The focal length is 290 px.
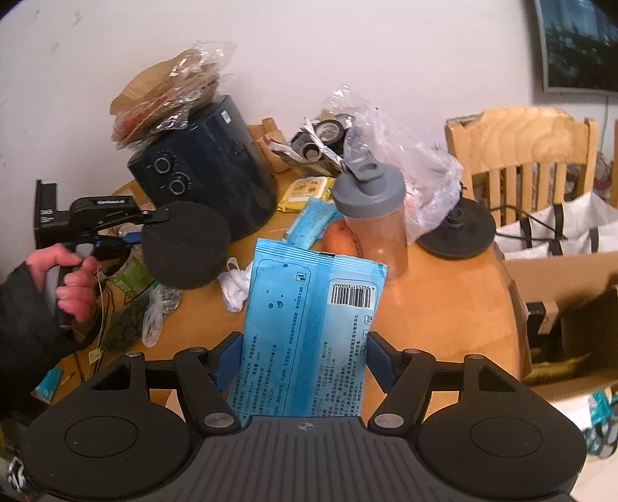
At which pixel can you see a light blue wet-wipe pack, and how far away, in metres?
(309, 321), 0.144 metres

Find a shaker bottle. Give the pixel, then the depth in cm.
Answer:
[370, 216], 31.4 cm

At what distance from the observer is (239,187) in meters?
0.545

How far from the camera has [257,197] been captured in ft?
1.927

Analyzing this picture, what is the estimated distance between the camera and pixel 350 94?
23.41 inches

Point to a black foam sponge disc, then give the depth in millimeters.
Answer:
(185, 245), 339 millimeters

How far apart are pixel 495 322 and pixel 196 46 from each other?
64.0cm

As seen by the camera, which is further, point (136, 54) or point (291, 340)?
point (136, 54)

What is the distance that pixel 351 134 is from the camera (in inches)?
18.95

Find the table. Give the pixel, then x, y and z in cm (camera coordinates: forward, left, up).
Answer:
(444, 309), at (36.4, -19.1, -5.7)

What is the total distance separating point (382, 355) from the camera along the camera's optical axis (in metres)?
0.118

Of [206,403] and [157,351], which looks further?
[157,351]

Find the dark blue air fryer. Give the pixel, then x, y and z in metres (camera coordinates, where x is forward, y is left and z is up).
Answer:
(204,174), at (0.495, 0.185, 0.173)

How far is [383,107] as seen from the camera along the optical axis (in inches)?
29.00

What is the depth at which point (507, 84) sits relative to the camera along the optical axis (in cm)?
62.8

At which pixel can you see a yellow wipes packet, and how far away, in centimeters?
(305, 193), 58.4 centimeters

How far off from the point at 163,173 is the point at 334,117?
40.8 centimetres

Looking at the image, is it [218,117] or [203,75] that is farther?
[218,117]

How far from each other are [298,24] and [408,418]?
0.837 meters

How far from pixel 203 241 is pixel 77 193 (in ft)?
3.195

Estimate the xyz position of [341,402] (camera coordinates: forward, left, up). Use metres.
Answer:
(0.131, -0.018, -0.066)

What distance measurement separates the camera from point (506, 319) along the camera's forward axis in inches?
12.46

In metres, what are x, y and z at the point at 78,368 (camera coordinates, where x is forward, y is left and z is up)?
(0.547, 0.586, -0.261)
